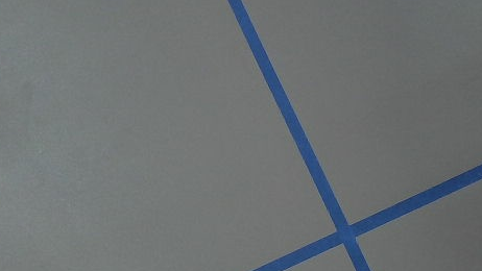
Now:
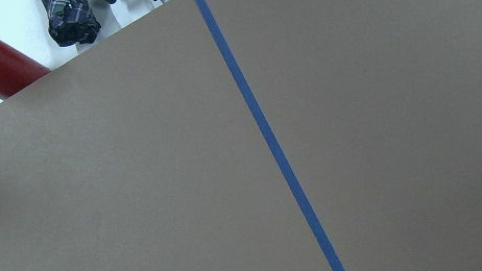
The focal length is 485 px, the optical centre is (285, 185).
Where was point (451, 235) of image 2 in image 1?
[438, 117]
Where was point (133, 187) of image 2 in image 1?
[71, 55]
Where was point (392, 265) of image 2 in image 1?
[370, 150]
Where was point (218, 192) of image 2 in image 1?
[172, 63]
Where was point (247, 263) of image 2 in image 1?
[204, 145]
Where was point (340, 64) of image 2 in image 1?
out of view
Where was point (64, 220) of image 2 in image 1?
out of view
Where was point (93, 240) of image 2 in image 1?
[22, 116]
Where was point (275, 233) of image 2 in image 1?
[238, 112]
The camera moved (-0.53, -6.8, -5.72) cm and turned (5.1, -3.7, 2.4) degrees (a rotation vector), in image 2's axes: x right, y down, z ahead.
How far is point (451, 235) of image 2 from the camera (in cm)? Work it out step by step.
Same point in image 1: (438, 117)
Lens distortion: small
With the camera's turn undone = (438, 117) rotated by (-5.1, 3.7, -2.4) degrees = (469, 152)
Parallax in y = 152 - 235 = -83 px
Pixels from centre = 152 - 185 = -33 px
Depth = (focal length * move down - pixels from centre * move ahead) / parallax = (485 * (-6.8) - (-33) * (-5.72)) / (-83) = (-3298 - 188.76) / (-83) = -3486.76 / (-83) = 42.0 cm
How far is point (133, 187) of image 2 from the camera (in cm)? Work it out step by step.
Same point in image 1: (71, 55)
Lens distortion: small
With the camera's turn undone = (71, 55) rotated by (-5.1, 3.7, -2.4) degrees = (107, 111)
Parallax in y = 111 - 187 = -76 px
Pixels from centre = 111 - 185 = -74 px
Depth = (focal length * move down - pixels from centre * move ahead) / parallax = (485 * (-6.8) - (-74) * (-5.72)) / (-76) = (-3298 - 423.28) / (-76) = -3721.28 / (-76) = 49.0 cm
